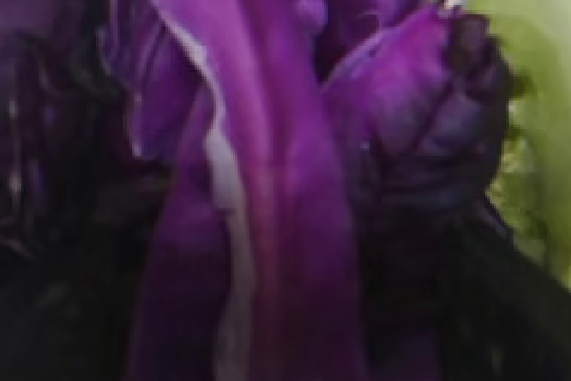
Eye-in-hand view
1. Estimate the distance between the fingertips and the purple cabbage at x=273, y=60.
3 centimeters
